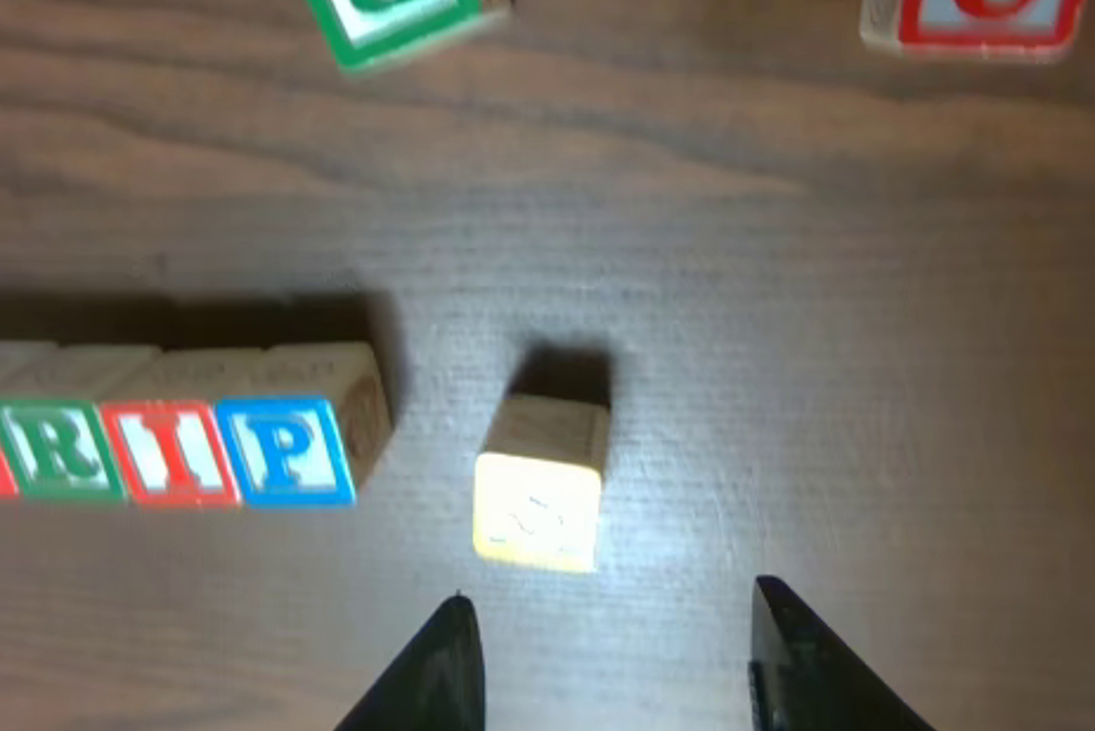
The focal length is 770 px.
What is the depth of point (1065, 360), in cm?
18.8
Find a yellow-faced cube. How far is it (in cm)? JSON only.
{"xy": [540, 467], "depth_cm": 17.9}
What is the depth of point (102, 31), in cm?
17.4
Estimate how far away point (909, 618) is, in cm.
22.8
